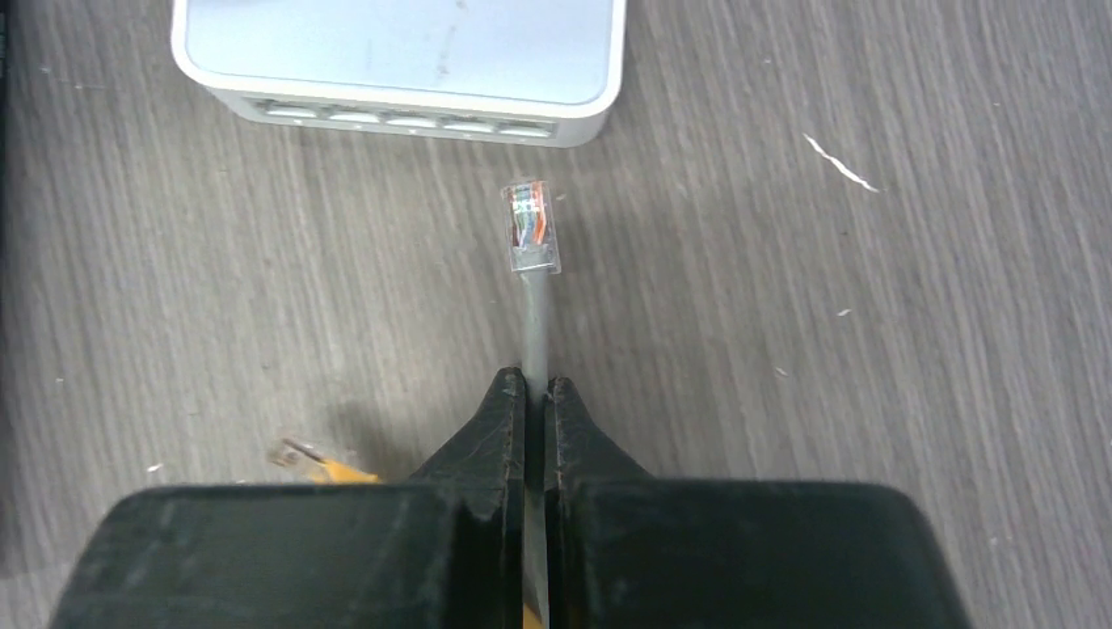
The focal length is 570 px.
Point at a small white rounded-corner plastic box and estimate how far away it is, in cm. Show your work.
Position in the image: (496, 71)
Edges: (186, 74), (620, 74)
Size in pixels = 620 - 186 = 434 px
True size: about 10.0 cm
Distance = focal length * true size / size in pixels = 570 * 10.0 / 434 = 13.1 cm
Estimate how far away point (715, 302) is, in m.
0.156
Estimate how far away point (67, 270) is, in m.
0.146
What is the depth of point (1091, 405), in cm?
16.2
